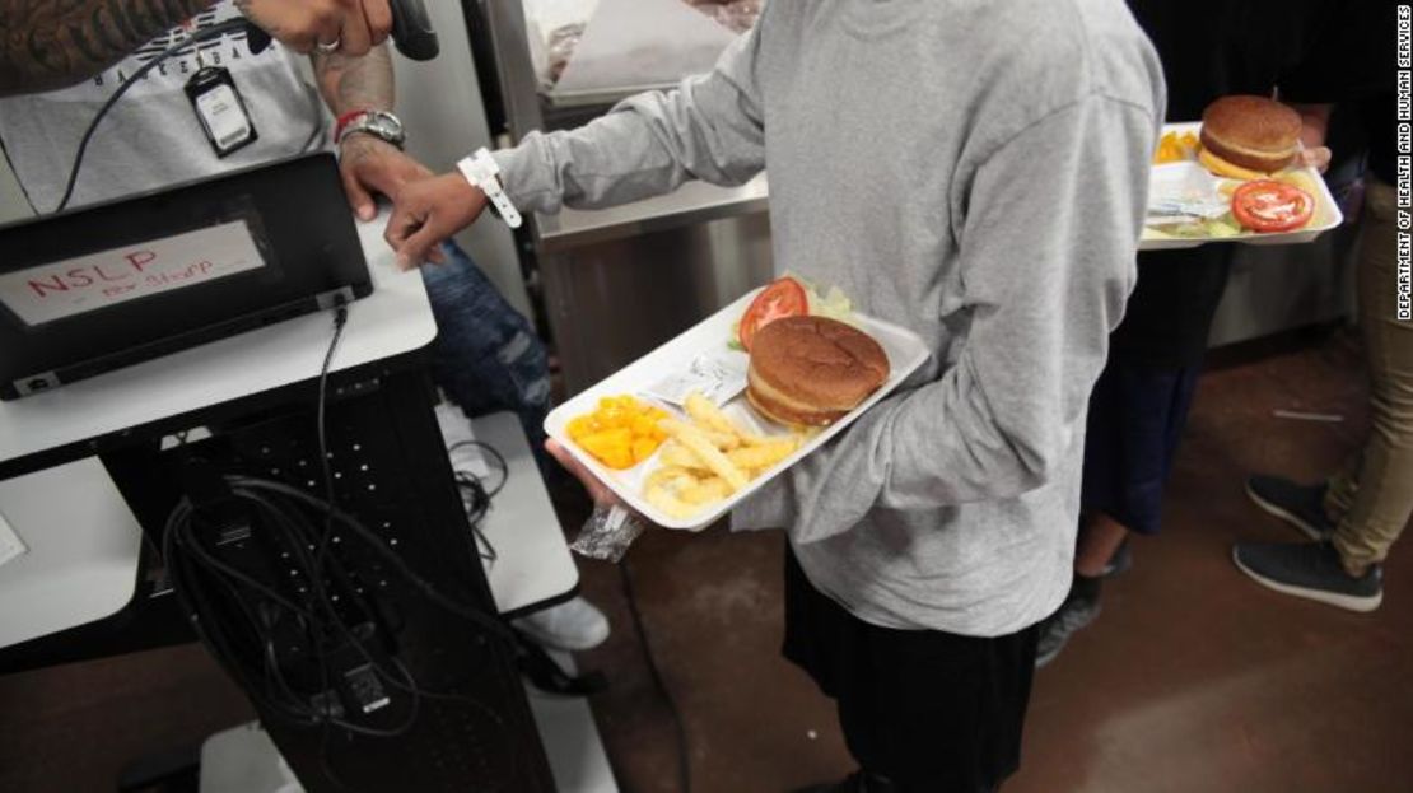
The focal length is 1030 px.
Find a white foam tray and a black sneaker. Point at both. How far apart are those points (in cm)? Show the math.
White foam tray: at (733, 409), depth: about 73.4 cm
Black sneaker: at (1310, 573), depth: about 137.4 cm
Difference in the image plane: about 81.6 cm
Depth difference = 137.4 - 73.4 = 64.0 cm
Distance = sqrt(difference in the image plane^2 + depth difference^2) = sqrt(81.6^2 + 64.0^2) = 103.7 cm
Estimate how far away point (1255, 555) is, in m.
1.412
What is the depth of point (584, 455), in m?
0.700
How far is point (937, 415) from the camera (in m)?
0.614
